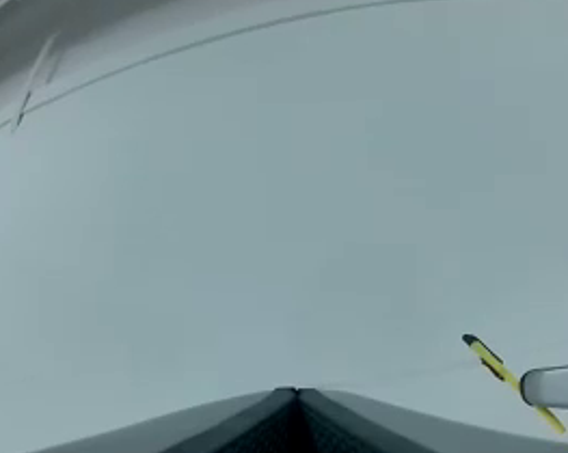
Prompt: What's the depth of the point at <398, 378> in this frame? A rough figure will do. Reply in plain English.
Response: It's 52cm away.

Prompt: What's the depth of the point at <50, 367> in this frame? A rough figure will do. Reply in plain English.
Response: It's 68cm away.

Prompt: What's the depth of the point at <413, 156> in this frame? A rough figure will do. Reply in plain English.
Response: It's 68cm away.

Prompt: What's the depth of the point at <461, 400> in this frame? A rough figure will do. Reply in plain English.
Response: It's 48cm away.

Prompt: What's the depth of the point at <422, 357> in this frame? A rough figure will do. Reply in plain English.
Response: It's 52cm away.

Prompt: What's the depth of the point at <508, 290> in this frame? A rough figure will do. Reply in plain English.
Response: It's 53cm away.

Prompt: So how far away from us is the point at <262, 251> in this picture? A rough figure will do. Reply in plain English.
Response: Roughly 67cm from the viewpoint.

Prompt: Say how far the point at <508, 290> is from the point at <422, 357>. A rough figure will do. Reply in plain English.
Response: Somewhere around 21cm.

